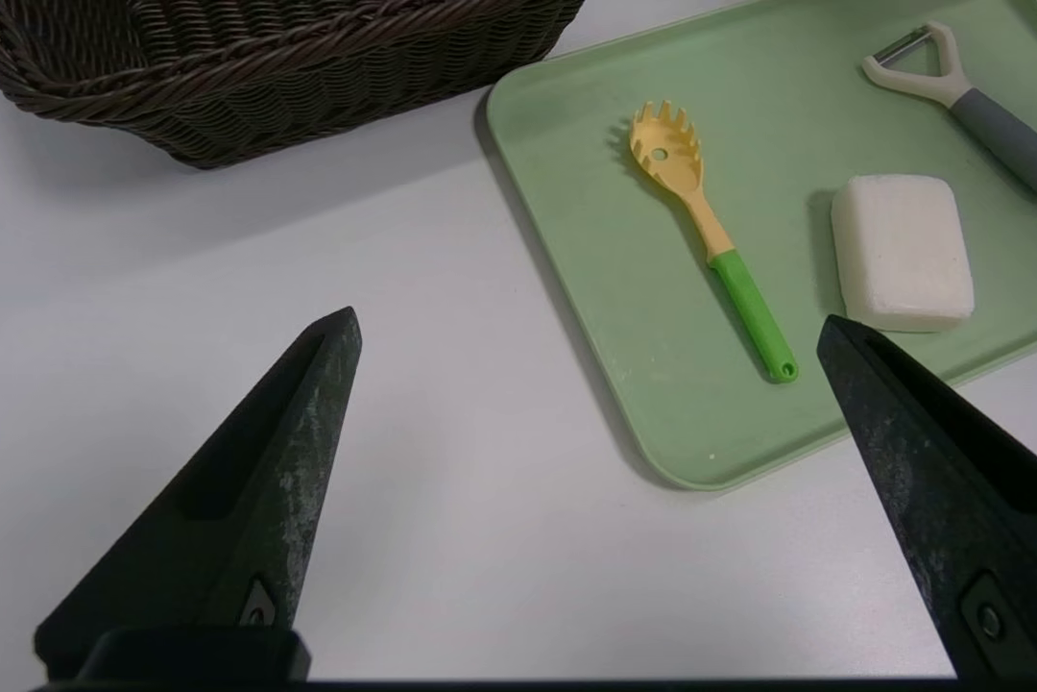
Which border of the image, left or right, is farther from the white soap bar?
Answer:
left
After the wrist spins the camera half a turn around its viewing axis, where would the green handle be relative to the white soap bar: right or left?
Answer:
right
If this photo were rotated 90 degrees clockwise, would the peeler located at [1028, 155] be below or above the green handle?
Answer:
below
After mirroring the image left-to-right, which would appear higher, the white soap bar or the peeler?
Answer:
the peeler
